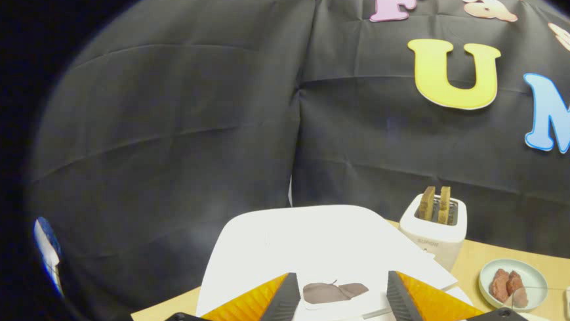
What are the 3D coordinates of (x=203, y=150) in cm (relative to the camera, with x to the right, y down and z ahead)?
(-33.1, -5.3, 79.6)

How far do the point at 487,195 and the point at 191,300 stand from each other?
929 millimetres

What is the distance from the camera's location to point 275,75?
901mm

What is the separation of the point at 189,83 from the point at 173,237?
27.41 inches

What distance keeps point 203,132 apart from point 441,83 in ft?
2.954

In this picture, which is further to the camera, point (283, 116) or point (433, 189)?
point (283, 116)

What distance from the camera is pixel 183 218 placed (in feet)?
2.546

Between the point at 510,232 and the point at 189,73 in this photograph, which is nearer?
the point at 510,232

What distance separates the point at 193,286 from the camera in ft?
2.603

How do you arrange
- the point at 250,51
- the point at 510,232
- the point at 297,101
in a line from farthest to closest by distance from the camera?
the point at 297,101 > the point at 250,51 > the point at 510,232

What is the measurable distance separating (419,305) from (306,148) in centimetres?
93.4

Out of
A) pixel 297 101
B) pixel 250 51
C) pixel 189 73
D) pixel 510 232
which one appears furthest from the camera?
pixel 297 101

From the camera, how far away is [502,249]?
337 millimetres

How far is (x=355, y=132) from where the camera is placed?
79.9 centimetres

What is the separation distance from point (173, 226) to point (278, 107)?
2.413 ft

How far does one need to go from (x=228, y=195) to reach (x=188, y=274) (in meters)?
0.491

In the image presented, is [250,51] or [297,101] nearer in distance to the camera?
[250,51]

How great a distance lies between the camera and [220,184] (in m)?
0.850

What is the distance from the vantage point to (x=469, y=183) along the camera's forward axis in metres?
0.492

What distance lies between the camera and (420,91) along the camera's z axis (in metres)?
0.595

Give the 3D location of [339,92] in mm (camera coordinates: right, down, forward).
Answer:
(214, -337, 832)

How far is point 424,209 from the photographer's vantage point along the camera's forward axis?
0.356 m

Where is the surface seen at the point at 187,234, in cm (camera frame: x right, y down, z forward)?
(-44.1, 33.3, 78.8)
